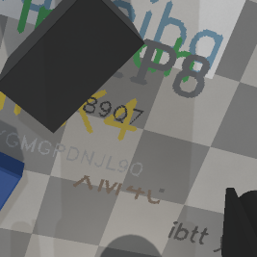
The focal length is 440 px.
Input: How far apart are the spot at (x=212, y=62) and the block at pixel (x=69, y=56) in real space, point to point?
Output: 8.2 cm
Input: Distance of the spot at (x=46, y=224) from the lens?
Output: 24.8 cm
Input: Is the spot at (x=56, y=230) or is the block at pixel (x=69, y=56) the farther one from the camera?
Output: the spot at (x=56, y=230)
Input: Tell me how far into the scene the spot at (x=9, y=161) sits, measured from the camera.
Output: 22.1 cm
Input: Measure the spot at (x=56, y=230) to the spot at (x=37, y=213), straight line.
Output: 1.6 cm
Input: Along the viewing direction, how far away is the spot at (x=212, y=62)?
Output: 21.8 cm
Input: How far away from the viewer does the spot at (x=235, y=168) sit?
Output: 24.7 cm
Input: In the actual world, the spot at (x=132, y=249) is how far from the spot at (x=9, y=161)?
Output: 9.4 cm
